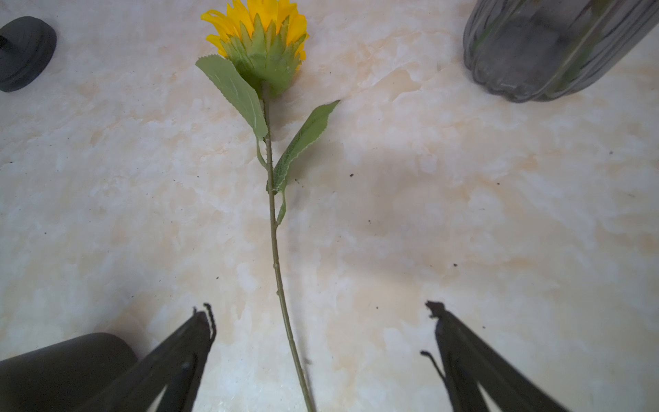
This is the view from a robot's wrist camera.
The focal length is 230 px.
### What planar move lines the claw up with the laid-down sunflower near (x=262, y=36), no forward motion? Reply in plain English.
The move is 4.6 cm to the left and 11.1 cm up.

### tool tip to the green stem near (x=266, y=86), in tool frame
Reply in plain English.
About 5.0 cm to the left, 7.9 cm up and 15.6 cm forward.

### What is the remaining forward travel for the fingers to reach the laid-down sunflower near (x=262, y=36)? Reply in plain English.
Around 14.0 cm forward.

